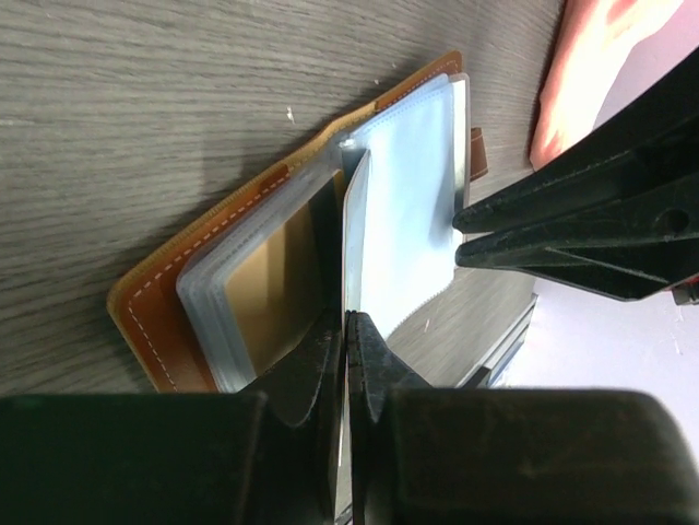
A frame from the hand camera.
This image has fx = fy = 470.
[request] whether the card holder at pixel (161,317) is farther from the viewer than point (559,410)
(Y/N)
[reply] Y
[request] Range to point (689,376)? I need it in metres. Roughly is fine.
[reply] I'd say 0.56 m.
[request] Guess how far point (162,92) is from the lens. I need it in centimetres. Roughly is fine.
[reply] Approximately 10 cm.
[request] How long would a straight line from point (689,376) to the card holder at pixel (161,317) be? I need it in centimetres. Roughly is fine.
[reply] Just about 65 cm.
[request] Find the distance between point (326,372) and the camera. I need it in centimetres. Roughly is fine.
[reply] 9 cm or so.
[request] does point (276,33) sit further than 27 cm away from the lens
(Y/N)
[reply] N
